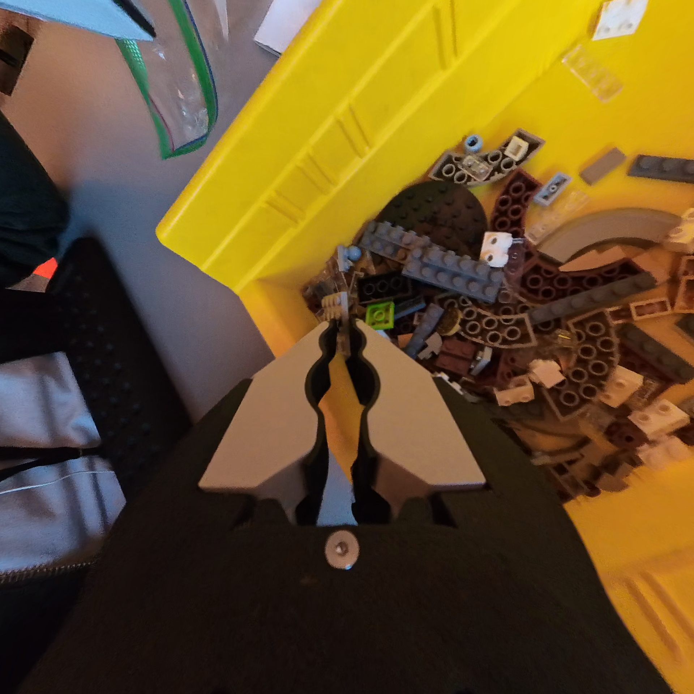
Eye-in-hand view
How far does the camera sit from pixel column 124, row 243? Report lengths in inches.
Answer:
11.5 inches
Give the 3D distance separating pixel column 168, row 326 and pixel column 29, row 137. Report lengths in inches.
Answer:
14.2 inches
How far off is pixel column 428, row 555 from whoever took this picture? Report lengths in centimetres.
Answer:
4.9 centimetres
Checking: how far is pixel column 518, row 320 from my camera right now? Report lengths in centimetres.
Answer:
14.2 centimetres
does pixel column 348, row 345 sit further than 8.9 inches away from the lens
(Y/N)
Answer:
N
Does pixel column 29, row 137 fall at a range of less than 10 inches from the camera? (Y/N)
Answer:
N
